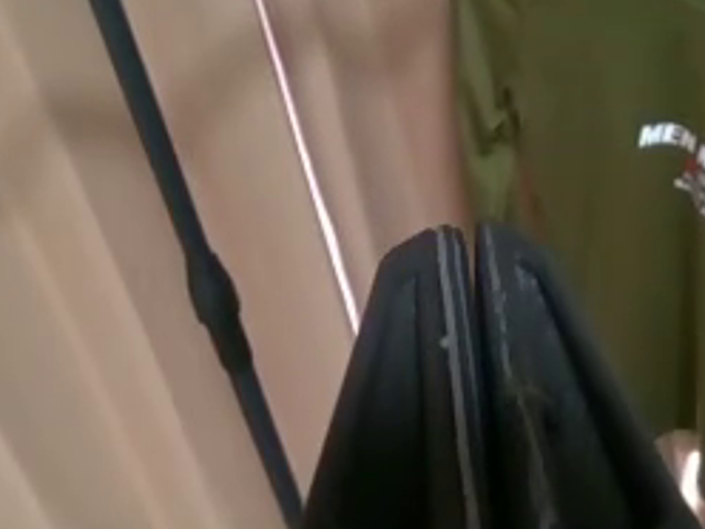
Work out how far the surface at (348, 484) is from the camera's viewpoint. Roughly is fine.
10 cm.
Estimate the camera's range to the surface at (584, 527). Roughly is fine.
9 cm.
What distance separates the surface at (177, 348) from the camera? Roughly is fine.
103 cm.
From the camera, how far is the surface at (618, 334)? Roughly is fine.
91 cm.
Distance of the surface at (382, 220) relative to the surface at (348, 484)? Roughly is fine.
93 cm.
